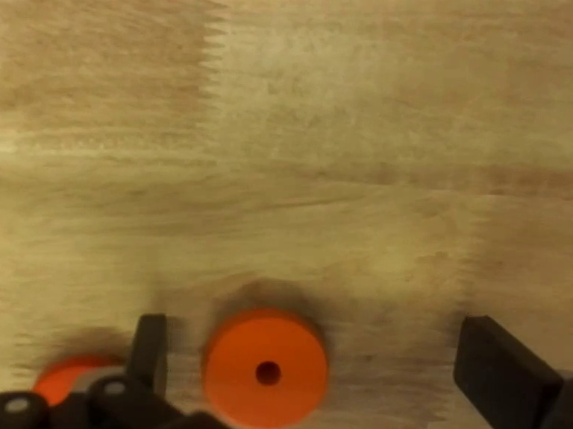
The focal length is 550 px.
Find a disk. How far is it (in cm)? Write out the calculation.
Position in the image: (265, 403)
Edges: (202, 367), (328, 367)
Size in pixels = 328 − 202 = 126 px
True size ≈ 3.6 cm
Distance = focal length × true size ÷ size in pixels = 550 × 3.6 ÷ 126 = 15.7 cm
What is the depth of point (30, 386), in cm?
16.6
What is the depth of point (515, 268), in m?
0.159
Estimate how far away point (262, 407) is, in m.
0.159
